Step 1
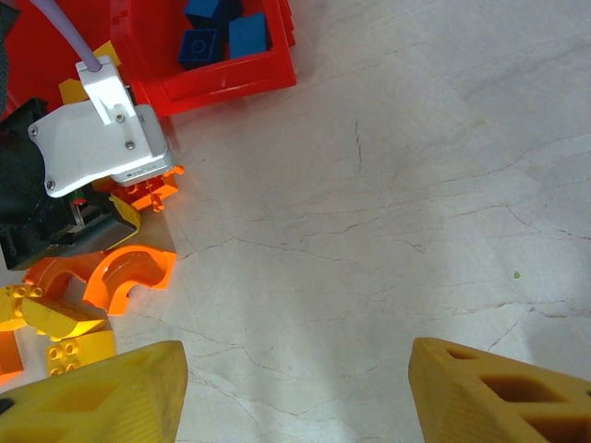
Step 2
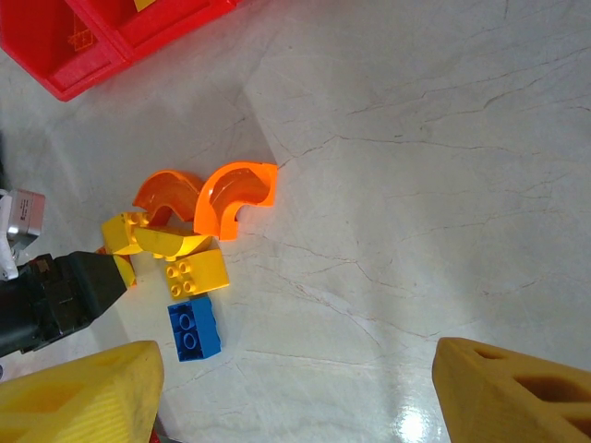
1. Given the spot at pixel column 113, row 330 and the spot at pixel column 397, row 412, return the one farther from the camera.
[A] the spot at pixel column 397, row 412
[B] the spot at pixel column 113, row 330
[B] the spot at pixel column 113, row 330
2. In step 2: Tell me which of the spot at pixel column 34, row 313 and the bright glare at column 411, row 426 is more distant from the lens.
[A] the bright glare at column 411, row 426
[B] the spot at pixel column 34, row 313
[B] the spot at pixel column 34, row 313
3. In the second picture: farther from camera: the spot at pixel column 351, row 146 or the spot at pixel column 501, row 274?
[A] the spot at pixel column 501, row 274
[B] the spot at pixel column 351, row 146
[B] the spot at pixel column 351, row 146
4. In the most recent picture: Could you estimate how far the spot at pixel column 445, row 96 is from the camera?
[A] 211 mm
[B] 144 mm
[A] 211 mm
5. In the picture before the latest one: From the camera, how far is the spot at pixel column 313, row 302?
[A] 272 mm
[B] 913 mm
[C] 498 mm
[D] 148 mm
[A] 272 mm
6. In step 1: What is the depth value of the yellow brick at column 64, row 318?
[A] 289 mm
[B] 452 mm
[A] 289 mm
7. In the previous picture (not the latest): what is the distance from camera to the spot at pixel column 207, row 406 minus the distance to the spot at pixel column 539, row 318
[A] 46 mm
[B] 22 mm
[A] 46 mm
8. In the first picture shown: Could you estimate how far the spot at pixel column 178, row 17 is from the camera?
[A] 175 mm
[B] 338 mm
[B] 338 mm
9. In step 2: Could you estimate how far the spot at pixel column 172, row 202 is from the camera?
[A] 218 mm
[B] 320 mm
[B] 320 mm
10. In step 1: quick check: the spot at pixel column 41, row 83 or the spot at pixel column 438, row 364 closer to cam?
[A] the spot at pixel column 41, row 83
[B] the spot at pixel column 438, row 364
[B] the spot at pixel column 438, row 364
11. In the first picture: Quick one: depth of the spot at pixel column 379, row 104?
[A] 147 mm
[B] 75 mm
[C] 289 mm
[C] 289 mm
